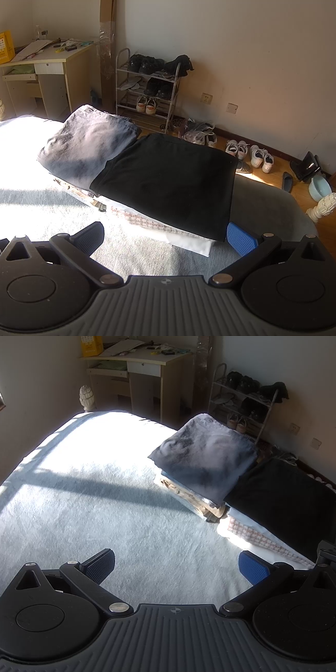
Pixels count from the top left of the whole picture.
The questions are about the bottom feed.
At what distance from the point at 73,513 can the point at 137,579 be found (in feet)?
0.975

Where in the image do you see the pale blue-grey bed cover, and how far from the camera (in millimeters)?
[77,501], 603 millimeters

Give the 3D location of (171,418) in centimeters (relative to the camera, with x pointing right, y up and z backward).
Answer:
(2.1, 66.6, -143.0)

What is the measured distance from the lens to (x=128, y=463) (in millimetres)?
690

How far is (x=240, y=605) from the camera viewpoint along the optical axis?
6.2 centimetres

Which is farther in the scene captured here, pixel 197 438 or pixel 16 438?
pixel 16 438

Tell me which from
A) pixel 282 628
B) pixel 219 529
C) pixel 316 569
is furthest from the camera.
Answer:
pixel 219 529

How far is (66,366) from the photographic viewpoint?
1.054 meters

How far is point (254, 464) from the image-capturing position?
1.635 ft

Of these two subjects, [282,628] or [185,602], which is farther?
[185,602]

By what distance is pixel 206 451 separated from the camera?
52.6 cm

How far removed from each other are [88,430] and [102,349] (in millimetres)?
844

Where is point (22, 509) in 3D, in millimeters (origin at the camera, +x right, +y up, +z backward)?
(-553, -17, -588)

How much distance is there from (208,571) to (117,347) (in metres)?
1.518

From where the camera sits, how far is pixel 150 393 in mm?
1400

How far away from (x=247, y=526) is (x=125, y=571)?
0.332 meters

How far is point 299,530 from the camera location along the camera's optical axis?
1.139 feet

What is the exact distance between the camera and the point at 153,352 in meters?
0.993
